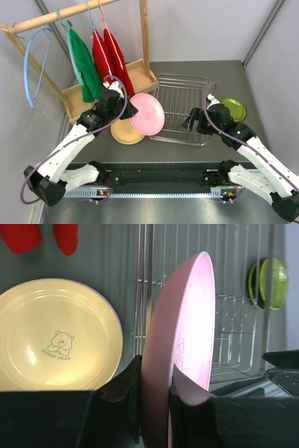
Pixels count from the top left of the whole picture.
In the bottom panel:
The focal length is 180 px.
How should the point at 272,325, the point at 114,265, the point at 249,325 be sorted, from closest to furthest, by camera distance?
1. the point at 114,265
2. the point at 249,325
3. the point at 272,325

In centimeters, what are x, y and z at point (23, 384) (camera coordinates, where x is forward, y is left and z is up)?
(26.8, 19.1, -7.1)

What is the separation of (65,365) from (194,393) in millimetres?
279

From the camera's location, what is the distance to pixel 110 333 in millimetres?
330

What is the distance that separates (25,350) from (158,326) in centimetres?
26.1

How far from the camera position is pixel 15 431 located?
3.0cm

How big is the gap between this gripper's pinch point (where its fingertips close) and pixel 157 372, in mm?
58

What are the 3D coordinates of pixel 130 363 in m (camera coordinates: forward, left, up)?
(0.124, 0.014, -0.018)

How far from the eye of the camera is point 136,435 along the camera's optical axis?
9.7 cm

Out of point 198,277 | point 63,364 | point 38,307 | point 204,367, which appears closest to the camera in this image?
point 198,277

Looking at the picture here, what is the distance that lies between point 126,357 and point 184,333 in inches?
7.73

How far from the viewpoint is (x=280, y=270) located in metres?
0.546

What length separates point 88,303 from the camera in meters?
0.311

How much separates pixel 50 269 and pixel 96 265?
7.7 centimetres

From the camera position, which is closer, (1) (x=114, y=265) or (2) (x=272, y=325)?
(1) (x=114, y=265)

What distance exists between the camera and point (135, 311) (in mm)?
372

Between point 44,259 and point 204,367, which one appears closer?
point 204,367

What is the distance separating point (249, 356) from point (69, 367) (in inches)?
20.21

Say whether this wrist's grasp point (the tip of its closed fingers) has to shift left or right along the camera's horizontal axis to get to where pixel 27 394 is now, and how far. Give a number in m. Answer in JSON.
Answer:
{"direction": "left", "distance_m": 0.025}

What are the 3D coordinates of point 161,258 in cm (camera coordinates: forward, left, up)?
(39.6, -2.2, 17.0)

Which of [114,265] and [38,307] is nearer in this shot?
[38,307]

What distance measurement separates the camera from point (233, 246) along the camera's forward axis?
50.4 cm

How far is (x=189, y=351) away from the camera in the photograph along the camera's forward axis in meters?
0.212

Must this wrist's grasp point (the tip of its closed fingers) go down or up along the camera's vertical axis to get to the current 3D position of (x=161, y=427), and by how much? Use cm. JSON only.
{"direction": "down", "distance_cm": 2.5}

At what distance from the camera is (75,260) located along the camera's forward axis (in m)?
0.313

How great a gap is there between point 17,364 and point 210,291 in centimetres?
28.5

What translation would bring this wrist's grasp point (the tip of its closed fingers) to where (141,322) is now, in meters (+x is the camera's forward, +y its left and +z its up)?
(0.229, 0.024, 0.046)
